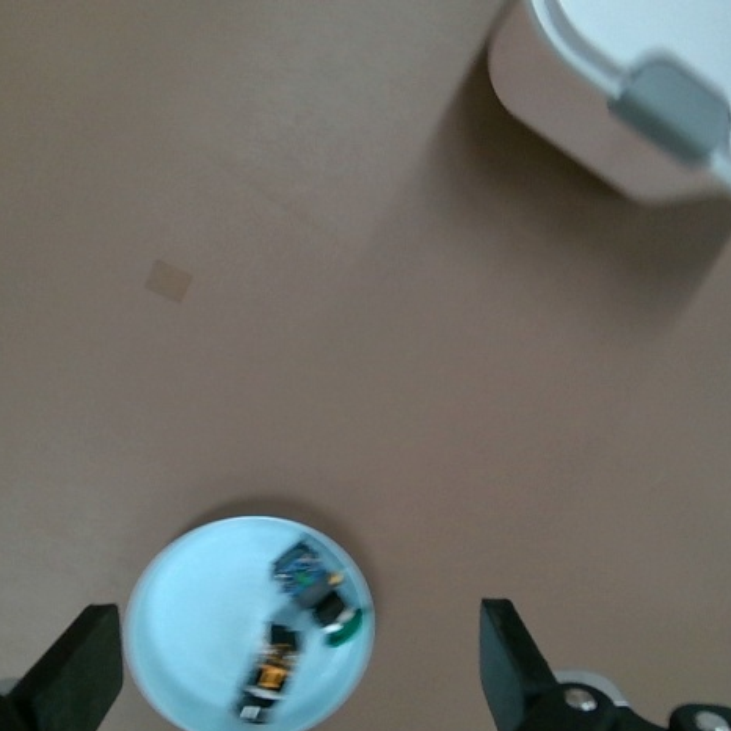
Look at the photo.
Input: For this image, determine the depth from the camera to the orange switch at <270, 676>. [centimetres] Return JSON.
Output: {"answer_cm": 45}
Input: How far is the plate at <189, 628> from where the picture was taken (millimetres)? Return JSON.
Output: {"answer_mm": 474}
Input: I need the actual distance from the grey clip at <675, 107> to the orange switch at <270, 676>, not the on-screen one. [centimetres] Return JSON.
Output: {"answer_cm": 46}
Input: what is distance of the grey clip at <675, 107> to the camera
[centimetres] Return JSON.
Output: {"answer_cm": 32}
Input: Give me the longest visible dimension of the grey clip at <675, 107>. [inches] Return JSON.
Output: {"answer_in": 3}
